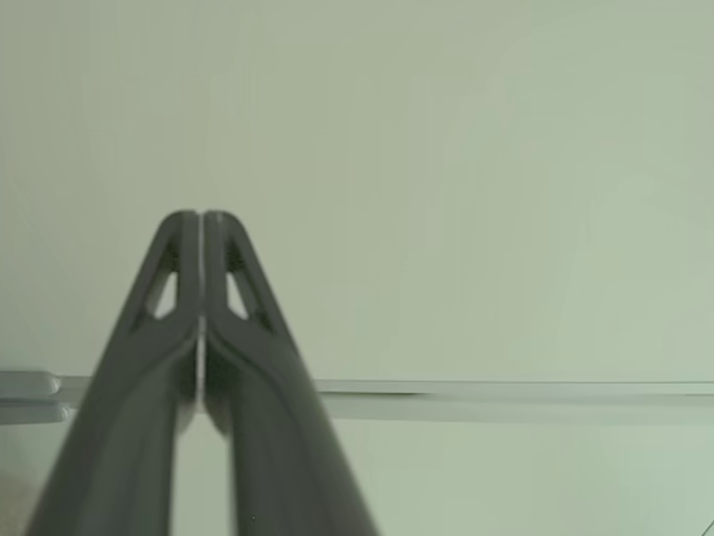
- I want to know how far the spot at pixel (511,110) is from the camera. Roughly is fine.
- 64cm.
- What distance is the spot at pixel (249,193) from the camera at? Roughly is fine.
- 68cm.
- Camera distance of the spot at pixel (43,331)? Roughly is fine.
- 78cm.
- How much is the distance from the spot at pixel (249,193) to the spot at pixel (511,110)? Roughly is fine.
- 25cm.
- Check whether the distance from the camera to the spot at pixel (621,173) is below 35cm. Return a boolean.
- False
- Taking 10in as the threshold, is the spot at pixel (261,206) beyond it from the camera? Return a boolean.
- True
